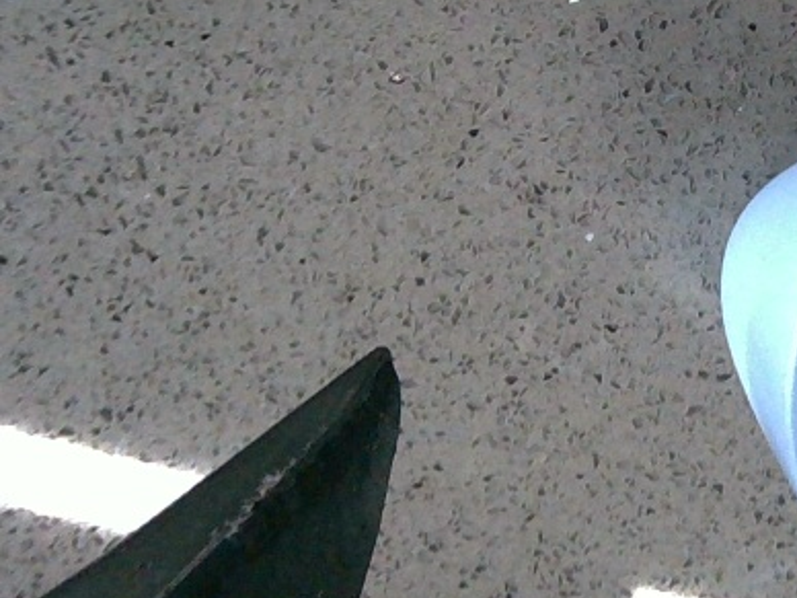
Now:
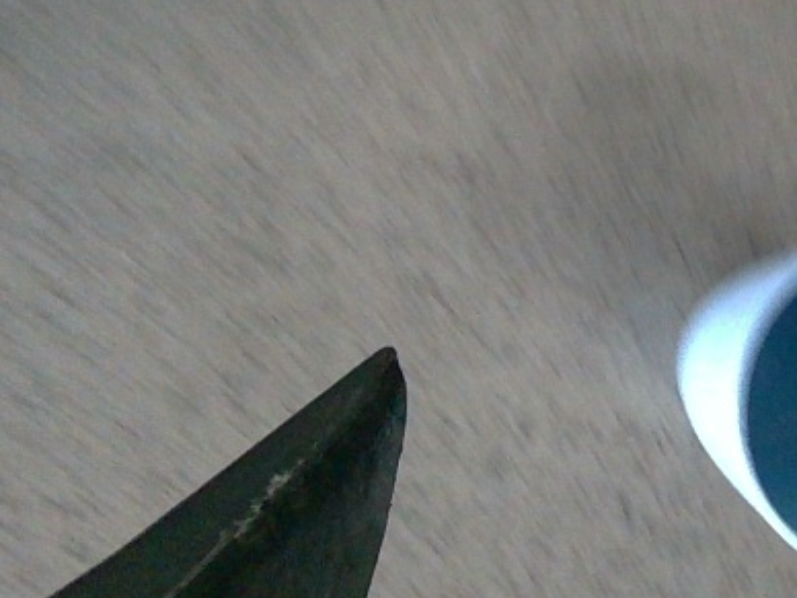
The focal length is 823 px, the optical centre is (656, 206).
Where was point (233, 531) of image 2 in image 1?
on the gripper
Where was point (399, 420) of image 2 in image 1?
on the gripper
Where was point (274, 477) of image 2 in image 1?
on the gripper
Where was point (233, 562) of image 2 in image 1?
on the gripper
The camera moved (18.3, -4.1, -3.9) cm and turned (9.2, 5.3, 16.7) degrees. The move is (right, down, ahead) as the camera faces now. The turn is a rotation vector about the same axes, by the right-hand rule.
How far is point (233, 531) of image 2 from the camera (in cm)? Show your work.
Match in image 1: it moves with the camera, so can't triangulate
Depth by eye: about 6.9 cm
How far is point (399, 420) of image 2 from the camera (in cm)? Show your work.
Match in image 1: it moves with the camera, so can't triangulate
Depth by eye: about 10.1 cm
